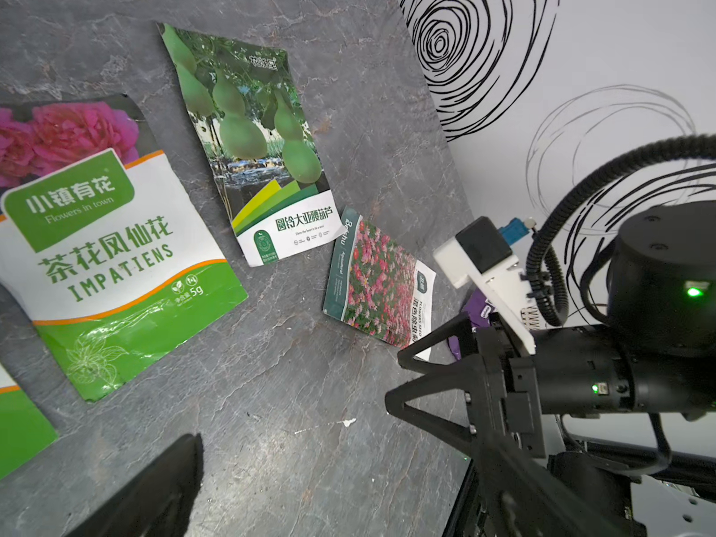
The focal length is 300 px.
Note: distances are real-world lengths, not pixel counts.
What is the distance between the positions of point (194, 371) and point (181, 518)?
12.4cm

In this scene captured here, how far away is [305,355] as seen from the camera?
252 mm

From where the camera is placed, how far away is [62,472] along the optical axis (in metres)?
0.138

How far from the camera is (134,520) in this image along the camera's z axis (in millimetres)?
61

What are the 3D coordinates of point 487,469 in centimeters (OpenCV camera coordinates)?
(3.8, 5.6, 9.2)

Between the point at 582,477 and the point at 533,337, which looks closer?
the point at 533,337

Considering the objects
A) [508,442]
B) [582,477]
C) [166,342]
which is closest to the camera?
[508,442]

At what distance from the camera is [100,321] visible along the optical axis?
0.506 feet

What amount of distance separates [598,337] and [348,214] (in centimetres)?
22.4

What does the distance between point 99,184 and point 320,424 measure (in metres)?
0.223

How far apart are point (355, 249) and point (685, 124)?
1.509 feet

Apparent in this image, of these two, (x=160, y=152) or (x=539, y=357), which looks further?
(x=539, y=357)

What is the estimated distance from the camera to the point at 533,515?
0.237ft

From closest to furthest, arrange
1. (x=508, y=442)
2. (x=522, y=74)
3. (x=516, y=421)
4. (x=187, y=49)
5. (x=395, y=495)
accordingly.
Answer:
(x=508, y=442) < (x=516, y=421) < (x=187, y=49) < (x=395, y=495) < (x=522, y=74)

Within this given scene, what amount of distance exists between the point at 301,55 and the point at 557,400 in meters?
0.361

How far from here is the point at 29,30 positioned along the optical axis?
0.157 m

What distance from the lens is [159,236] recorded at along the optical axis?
7.27 inches

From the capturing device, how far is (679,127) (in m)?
0.419

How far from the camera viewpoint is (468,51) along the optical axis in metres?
0.511

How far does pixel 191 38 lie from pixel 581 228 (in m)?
0.585

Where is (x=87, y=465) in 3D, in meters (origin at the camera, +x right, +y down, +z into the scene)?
(-0.140, 0.096, 0.145)

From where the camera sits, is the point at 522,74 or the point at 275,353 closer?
the point at 275,353

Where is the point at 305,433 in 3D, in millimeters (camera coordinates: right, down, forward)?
(-43, 125, 239)
